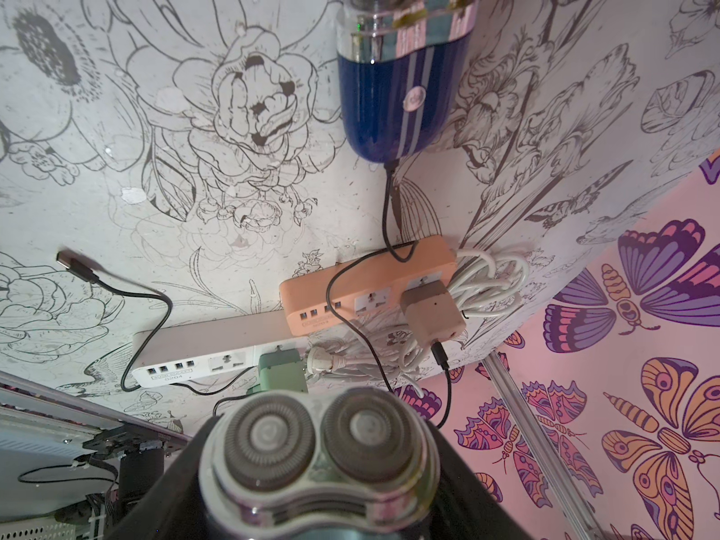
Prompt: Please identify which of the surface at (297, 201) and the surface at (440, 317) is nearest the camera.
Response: The surface at (297, 201)

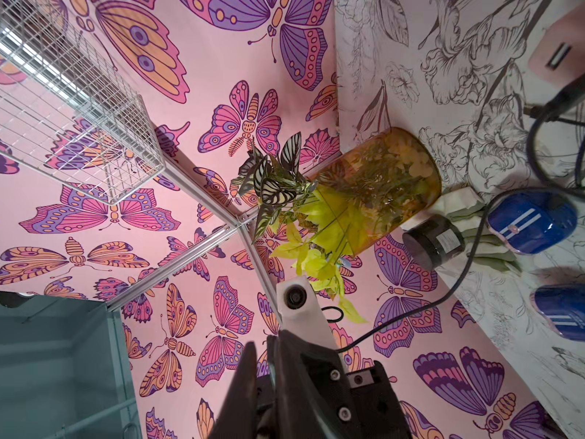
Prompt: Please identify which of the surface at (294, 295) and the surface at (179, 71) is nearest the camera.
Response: The surface at (294, 295)

